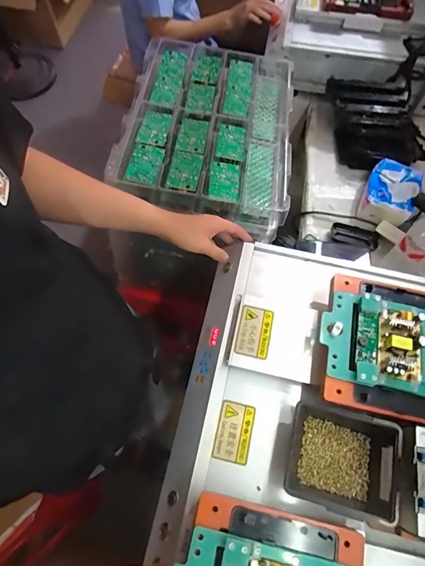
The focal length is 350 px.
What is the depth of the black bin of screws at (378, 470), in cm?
47.8
